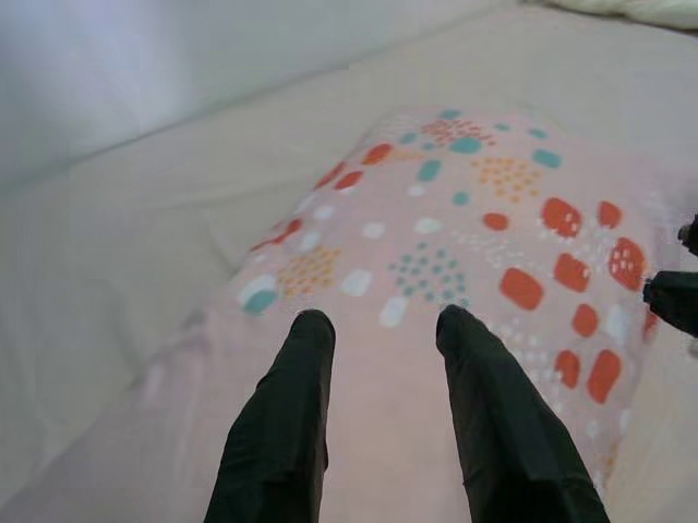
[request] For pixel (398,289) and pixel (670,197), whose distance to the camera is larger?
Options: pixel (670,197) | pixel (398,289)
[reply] pixel (670,197)
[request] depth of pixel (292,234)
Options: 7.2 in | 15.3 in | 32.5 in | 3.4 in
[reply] 15.3 in
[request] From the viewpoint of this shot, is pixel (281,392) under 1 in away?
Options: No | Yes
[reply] No
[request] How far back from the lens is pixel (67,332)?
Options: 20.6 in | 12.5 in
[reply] 20.6 in
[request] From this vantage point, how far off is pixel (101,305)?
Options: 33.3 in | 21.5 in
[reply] 21.5 in
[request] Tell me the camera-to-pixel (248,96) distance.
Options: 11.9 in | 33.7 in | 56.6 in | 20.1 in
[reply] 33.7 in
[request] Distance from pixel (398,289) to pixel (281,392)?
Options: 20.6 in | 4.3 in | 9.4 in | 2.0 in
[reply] 9.4 in
